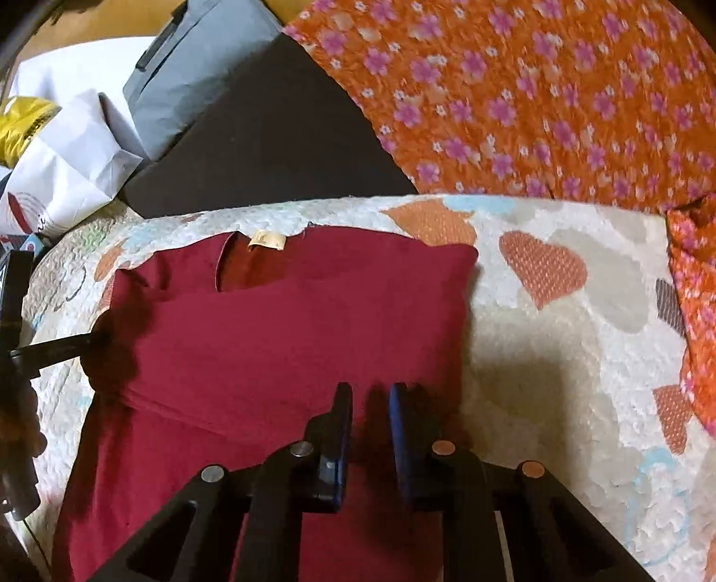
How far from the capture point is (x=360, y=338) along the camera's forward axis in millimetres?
150

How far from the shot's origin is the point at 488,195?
32.2cm

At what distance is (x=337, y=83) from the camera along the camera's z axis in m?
0.286

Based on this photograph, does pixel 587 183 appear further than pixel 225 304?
Yes

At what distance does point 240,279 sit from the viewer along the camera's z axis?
26.6 cm

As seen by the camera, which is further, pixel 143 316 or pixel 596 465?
pixel 143 316

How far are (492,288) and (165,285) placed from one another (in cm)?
33.6

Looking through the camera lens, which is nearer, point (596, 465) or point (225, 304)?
point (596, 465)

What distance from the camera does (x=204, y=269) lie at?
0.941 ft

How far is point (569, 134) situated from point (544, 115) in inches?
1.53

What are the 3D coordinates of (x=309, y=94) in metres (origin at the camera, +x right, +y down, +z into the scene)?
(-0.061, -0.249, 0.303)

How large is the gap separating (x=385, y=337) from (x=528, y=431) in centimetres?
10.8

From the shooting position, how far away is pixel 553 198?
1.019 ft

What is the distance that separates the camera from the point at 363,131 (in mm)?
327

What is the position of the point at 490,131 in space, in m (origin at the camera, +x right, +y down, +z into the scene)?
(0.152, -0.192, 0.281)

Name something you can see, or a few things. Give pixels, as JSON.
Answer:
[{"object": "orange flowered cloth", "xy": [529, 87]}, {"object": "shirt", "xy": [278, 333]}, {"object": "grey cushion", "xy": [198, 63]}]

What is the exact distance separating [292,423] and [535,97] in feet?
1.244

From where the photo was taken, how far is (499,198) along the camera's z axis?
1.027ft
